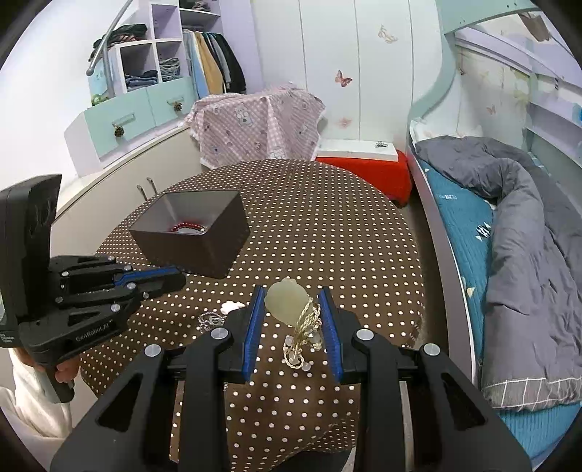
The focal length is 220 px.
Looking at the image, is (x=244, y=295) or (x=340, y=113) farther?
(x=340, y=113)

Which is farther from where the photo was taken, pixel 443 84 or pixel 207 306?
pixel 443 84

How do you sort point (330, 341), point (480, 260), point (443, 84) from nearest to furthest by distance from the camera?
point (330, 341)
point (480, 260)
point (443, 84)

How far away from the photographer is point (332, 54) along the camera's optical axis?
3.815ft

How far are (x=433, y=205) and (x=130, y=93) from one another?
1480mm

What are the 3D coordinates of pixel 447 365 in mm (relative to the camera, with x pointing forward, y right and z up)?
(53, 53, -43)

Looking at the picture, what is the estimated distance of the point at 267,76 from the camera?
1383mm

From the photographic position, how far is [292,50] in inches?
47.42

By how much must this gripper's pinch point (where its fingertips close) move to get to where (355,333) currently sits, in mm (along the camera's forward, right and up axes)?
(-52, 24, 0)

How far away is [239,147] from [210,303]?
40.41 inches

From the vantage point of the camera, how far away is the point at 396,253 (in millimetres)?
249

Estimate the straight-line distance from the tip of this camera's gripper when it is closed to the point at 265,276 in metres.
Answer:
0.123

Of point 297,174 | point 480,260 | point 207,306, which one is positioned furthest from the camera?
point 480,260

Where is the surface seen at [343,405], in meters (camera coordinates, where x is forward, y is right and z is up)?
(0.135, 0.041, -0.130)

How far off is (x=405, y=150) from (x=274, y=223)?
5.237ft

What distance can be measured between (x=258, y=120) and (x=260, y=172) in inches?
25.75

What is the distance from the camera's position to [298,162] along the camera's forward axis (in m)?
0.479

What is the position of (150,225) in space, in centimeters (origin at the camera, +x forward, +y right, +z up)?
(28.7, -20.6, 1.8)

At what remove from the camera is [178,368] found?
0.199 ft

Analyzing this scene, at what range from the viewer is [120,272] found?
14.6 centimetres

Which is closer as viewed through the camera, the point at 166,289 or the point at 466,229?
the point at 166,289

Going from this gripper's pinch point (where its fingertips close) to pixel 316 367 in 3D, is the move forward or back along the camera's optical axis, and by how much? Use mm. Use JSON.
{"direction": "forward", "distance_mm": 34}

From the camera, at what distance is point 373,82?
48.23 inches

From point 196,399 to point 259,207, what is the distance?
330 millimetres

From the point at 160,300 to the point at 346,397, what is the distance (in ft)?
0.746

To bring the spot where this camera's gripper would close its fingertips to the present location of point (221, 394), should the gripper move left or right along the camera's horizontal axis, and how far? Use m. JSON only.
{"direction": "left", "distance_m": 0.021}

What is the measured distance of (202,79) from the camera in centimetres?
102.2
